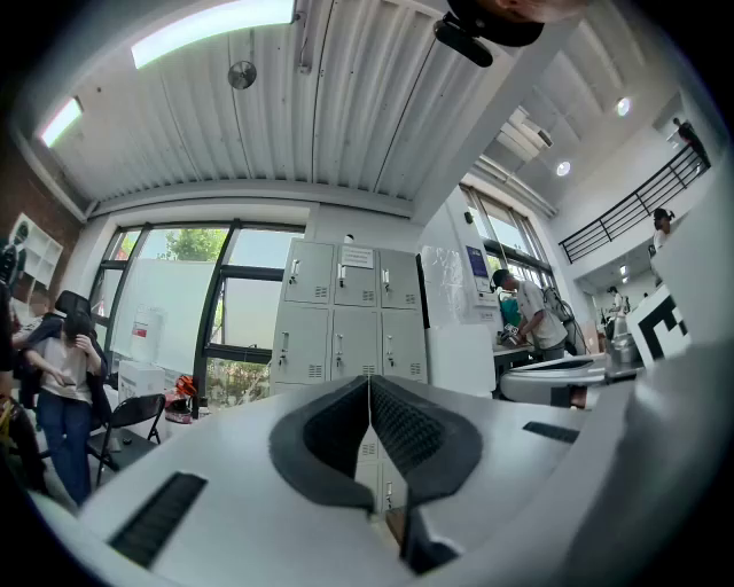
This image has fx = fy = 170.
Query: How much distance separates the camera from point (218, 380) in cm? Format: JSON
Result: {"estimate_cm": 124}
Query: farther from camera: point (357, 317) than point (299, 164)? Format: JSON
Result: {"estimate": false}
Query: Looking at this photo, what's the depth of point (499, 154) in cm? Format: JSON
Result: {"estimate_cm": 290}
Query: Distance of point (344, 153) relative to point (357, 317) in cm? Format: JSON
Result: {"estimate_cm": 163}
